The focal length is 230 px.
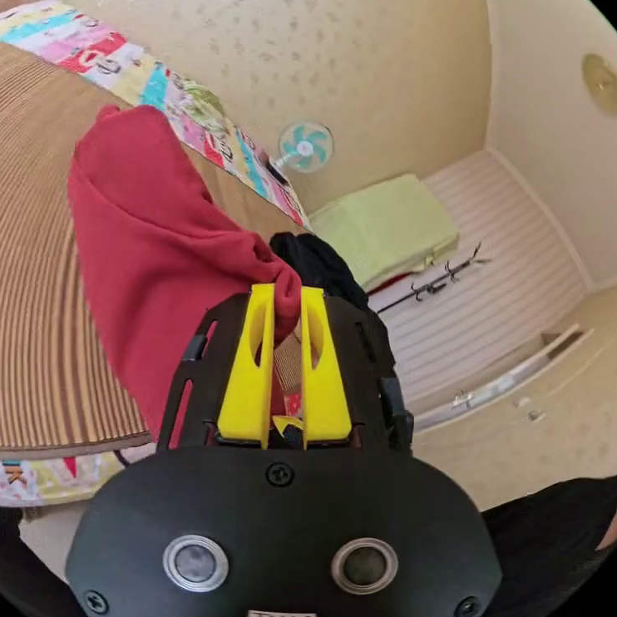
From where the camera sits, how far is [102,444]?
0.565 ft

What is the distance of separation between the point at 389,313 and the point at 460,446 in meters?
1.77

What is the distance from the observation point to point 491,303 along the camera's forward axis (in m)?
2.22

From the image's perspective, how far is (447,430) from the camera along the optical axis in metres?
1.47

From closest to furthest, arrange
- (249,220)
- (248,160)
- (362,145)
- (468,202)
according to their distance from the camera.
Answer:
1. (249,220)
2. (248,160)
3. (362,145)
4. (468,202)

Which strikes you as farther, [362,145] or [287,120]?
[362,145]

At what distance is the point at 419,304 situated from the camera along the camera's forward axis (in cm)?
258.8

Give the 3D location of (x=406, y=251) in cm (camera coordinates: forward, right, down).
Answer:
(231.0, 103.2, -58.2)

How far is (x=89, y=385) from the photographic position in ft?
0.62

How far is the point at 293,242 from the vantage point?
30.31 inches

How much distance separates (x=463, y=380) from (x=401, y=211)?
2002 millimetres

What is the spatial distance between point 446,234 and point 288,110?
1.96 meters

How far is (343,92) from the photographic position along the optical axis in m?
1.35

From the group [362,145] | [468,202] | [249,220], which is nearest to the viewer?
[249,220]

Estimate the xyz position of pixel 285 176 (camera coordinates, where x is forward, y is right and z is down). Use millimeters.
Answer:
(1665, -169, -1035)

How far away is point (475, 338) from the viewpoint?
7.485ft

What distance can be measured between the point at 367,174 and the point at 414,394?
2.54 m

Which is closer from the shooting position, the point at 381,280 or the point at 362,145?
the point at 362,145

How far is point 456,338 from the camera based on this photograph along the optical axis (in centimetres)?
237.8

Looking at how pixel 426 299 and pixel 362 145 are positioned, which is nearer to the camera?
pixel 362 145

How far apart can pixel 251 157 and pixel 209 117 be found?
0.43 meters

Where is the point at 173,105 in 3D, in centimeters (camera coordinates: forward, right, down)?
(70.0, -60.3, -92.2)

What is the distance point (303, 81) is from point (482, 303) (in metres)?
2.76
